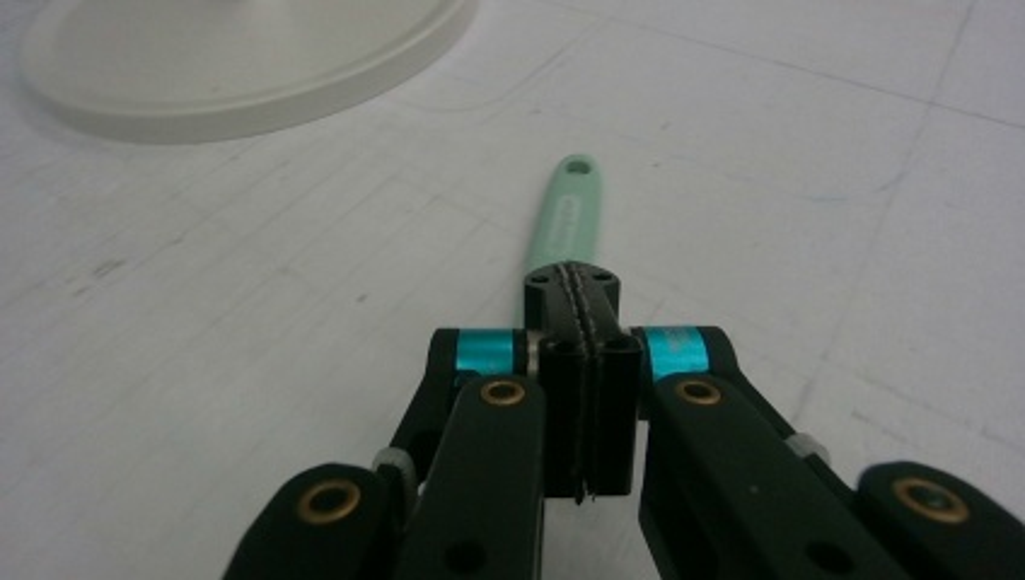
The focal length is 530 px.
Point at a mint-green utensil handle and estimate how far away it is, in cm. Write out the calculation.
Location: (569, 216)
Opposite edges: (540, 210), (597, 223)
Size in pixels = √((597 - 540)² + (223 - 210)²) = 58 px
True size ≈ 1.8 cm
Depth = focal length · true size / size in pixels = 530 · 1.8 / 58 = 16.4 cm
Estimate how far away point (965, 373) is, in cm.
12.6
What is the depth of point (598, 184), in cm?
17.0
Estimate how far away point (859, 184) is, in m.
0.167
